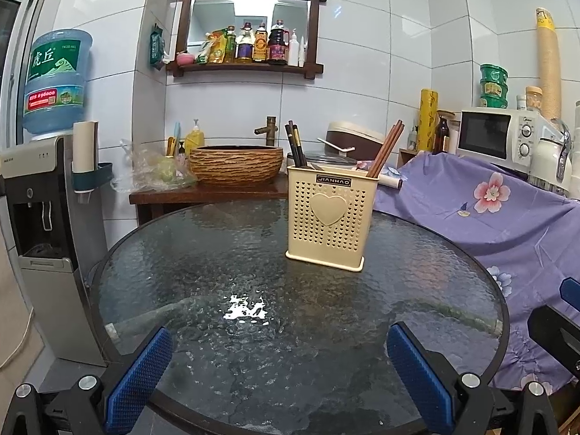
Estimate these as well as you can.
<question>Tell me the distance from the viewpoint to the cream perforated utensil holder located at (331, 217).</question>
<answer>41.0 centimetres</answer>
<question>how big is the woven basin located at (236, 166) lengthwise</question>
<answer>35.9 centimetres</answer>
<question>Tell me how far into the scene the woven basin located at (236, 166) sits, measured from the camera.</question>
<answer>91.5 centimetres</answer>
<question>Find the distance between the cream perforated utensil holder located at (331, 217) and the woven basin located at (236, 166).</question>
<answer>60.8 centimetres</answer>
